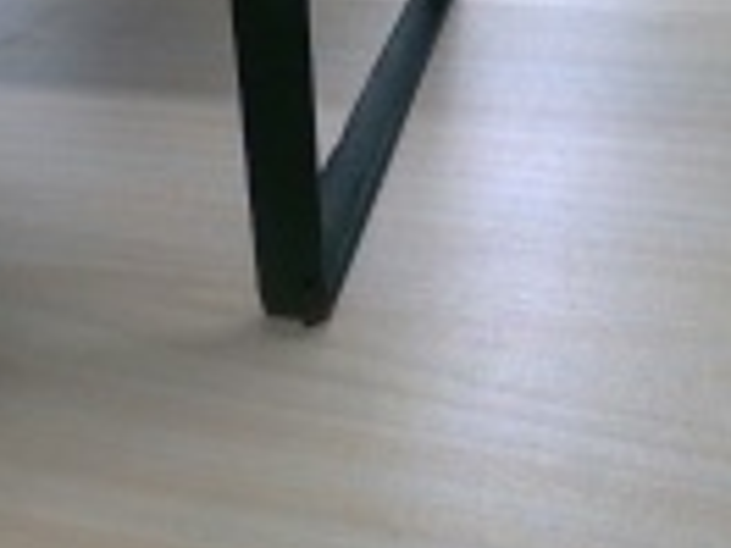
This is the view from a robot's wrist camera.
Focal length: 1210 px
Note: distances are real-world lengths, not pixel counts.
The spot at 163,179 and the spot at 606,312 are 13.4cm apart.
The spot at 384,229 and the spot at 517,489 are 10.5cm apart.
The spot at 584,512 and the spot at 706,235 are 11.5cm apart.
The distance between the lens and the spot at 706,235 is 32.9cm.
In this image, the depth of the spot at 163,179 is roughly 35.3cm.
In camera coordinates, the spot at 606,312 has a depth of 29.7cm.
Comparing the spot at 584,512 and the spot at 700,196, the smaller distance from the camera belongs to the spot at 584,512.
The depth of the spot at 384,229 exceeds that of the spot at 517,489 by 8.6cm.
